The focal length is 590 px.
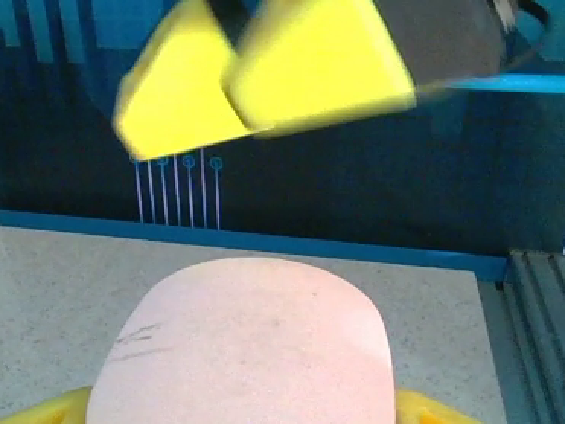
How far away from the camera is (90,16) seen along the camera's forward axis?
687mm

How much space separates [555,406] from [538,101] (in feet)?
1.031

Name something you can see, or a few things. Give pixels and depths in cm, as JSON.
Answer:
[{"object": "blue-edged rail", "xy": [354, 256], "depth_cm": 75.4}, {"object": "case", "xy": [239, 404], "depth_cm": 7.1}]

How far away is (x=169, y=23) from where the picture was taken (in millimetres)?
209

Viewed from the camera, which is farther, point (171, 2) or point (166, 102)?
point (171, 2)

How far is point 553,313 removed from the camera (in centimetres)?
62.7

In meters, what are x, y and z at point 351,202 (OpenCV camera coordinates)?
(0.083, -0.012, 0.745)

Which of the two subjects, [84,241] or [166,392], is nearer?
[166,392]

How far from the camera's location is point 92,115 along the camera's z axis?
0.748m

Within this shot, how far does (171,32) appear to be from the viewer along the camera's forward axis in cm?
19.9

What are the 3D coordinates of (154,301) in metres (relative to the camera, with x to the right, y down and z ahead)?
(-0.020, 0.014, 0.091)

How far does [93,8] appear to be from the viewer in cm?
68.1

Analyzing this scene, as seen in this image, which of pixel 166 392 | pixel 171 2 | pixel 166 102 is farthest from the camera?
pixel 171 2

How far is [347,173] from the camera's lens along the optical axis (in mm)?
727

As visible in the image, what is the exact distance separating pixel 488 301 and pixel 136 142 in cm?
57.1

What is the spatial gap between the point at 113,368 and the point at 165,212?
735mm

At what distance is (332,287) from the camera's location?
96 millimetres

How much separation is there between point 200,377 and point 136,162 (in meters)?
0.723
